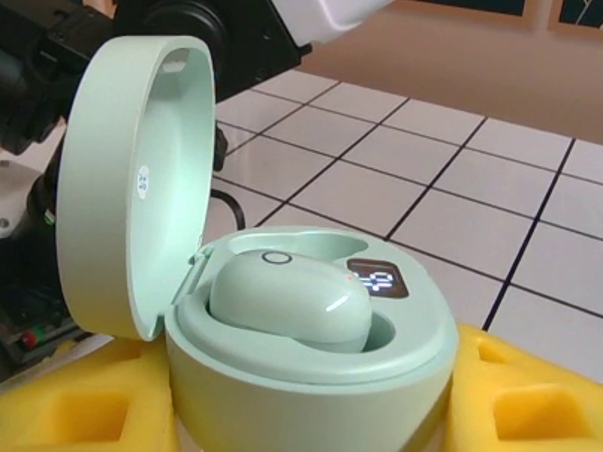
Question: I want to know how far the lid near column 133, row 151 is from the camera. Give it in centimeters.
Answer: 6.2 cm

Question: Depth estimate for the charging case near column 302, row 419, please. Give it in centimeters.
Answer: 6.4 cm

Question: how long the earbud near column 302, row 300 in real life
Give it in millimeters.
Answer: 20 mm

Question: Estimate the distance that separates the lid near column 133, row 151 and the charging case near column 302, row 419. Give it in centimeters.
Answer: 3.4 cm

